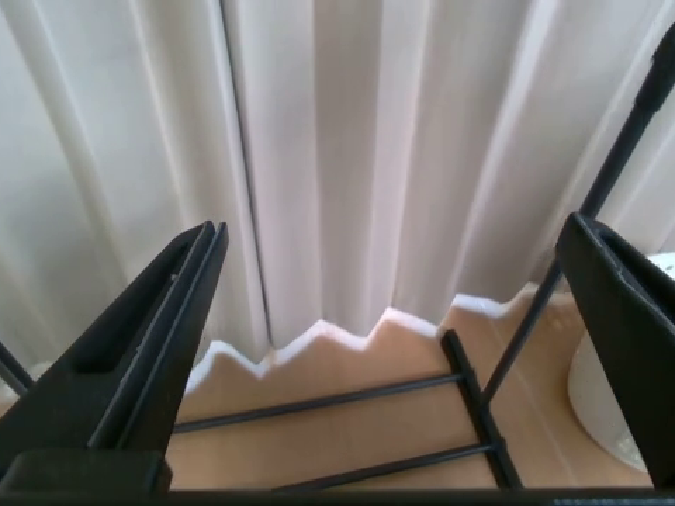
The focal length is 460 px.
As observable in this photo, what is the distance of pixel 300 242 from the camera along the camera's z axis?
0.884 meters

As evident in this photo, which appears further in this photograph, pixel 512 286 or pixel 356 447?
pixel 512 286

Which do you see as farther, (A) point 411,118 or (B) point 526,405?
(B) point 526,405

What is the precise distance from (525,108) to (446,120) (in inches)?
6.69

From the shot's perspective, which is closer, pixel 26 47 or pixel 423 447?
pixel 26 47

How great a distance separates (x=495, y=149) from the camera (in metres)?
0.782

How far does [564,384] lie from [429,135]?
2.276 ft

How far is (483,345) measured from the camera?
1137mm

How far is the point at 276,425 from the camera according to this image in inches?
38.76

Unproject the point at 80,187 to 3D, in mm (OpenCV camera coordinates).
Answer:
(-382, -98, 697)

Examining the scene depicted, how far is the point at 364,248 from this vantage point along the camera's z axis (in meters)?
0.892

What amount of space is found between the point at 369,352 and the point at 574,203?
0.583 metres

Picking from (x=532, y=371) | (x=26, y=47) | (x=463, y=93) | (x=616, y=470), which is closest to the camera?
(x=26, y=47)

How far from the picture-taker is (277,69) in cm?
62.3

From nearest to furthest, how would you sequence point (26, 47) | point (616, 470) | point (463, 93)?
point (26, 47), point (463, 93), point (616, 470)

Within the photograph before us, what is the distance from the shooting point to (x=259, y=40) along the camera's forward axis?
579 mm

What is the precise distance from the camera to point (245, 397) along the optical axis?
1033mm

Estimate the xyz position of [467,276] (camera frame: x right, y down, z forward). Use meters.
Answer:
(0.330, 0.058, 1.151)

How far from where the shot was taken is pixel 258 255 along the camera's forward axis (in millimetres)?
826

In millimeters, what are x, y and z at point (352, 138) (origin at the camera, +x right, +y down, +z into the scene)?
(24, -183, 730)

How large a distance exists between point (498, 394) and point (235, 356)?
0.622 metres

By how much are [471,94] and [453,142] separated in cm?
9.2

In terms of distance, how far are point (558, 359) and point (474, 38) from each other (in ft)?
2.674
